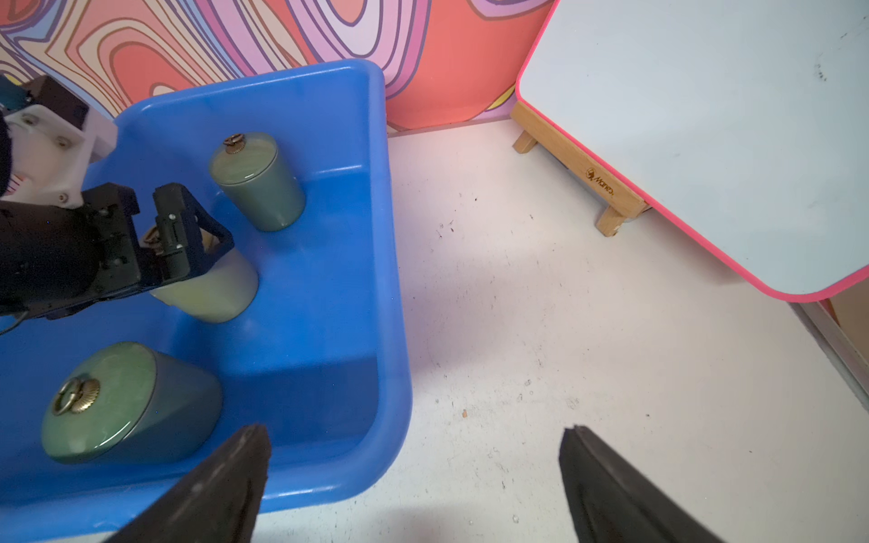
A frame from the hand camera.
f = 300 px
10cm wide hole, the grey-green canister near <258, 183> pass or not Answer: Yep
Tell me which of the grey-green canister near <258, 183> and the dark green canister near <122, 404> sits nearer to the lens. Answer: The dark green canister
